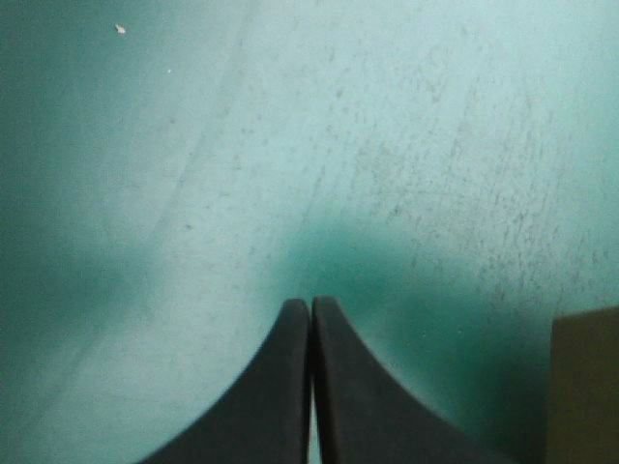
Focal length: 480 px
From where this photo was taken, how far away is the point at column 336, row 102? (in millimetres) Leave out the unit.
281
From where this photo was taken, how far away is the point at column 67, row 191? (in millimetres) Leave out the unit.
213
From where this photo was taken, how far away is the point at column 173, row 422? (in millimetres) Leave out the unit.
232
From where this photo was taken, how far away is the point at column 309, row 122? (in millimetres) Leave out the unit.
272
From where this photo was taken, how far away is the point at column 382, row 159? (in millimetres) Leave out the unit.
297
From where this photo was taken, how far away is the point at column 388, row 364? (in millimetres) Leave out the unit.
295
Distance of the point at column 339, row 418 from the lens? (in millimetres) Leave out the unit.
69
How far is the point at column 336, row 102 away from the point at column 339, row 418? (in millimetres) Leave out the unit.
232
